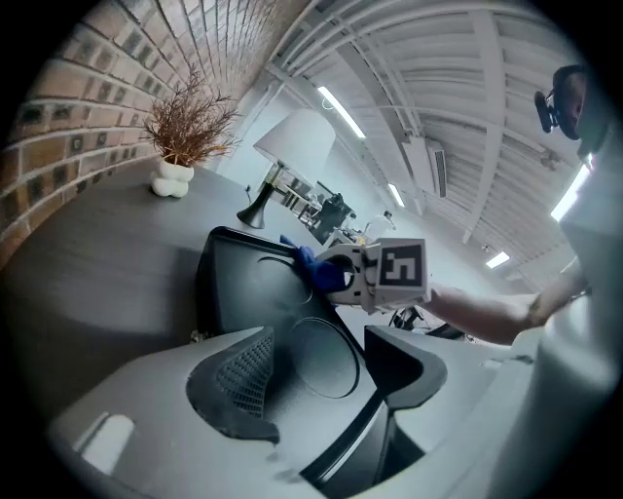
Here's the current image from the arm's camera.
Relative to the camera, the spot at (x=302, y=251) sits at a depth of 25.4 centimeters.
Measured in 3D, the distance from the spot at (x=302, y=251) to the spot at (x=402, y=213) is 495.4 centimeters.
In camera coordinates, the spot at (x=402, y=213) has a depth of 417.8 centimeters.
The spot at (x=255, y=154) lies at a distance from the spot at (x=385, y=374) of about 372.6 centimeters.
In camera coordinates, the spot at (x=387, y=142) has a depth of 236.9 centimeters.
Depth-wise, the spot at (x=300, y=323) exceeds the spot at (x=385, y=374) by 8.5 centimeters.
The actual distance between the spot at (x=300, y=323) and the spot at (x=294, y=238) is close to 46.2 centimeters.
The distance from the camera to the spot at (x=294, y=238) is 58.3 centimeters.
